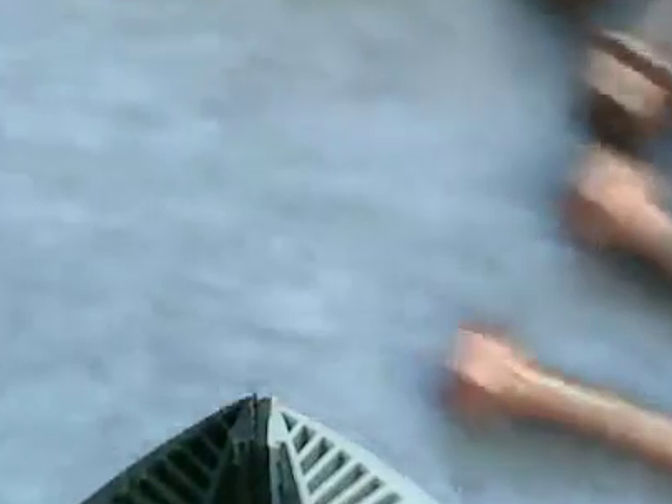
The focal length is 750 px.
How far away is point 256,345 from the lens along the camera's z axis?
13.9 cm

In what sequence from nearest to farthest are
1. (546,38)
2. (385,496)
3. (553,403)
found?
(385,496)
(553,403)
(546,38)

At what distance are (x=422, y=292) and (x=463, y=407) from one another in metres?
0.02

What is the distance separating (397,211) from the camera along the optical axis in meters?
0.14

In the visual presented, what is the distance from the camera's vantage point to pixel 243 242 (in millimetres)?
142

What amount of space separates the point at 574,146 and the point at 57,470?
0.11 metres

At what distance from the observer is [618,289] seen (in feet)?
0.45

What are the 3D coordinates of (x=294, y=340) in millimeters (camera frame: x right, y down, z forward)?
(-8, 17, 139)

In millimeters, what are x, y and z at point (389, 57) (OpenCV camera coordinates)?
(10, -37, 147)

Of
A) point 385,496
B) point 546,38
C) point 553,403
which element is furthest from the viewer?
point 546,38

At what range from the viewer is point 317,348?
5.47 inches

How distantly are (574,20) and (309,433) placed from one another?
0.09 meters

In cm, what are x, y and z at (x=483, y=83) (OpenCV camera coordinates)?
(2.8, -3.2, 14.5)

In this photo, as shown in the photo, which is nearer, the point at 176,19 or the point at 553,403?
the point at 553,403

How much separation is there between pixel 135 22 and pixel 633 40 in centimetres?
9.0

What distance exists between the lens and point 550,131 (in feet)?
0.47

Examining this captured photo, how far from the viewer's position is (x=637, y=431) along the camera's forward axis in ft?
0.41

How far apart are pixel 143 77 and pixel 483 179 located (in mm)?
68

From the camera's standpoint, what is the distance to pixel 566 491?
0.13m

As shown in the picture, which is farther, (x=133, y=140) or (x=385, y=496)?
(x=133, y=140)

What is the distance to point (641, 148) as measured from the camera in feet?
0.46

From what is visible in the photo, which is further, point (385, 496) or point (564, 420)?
point (564, 420)

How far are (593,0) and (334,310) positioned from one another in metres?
0.07
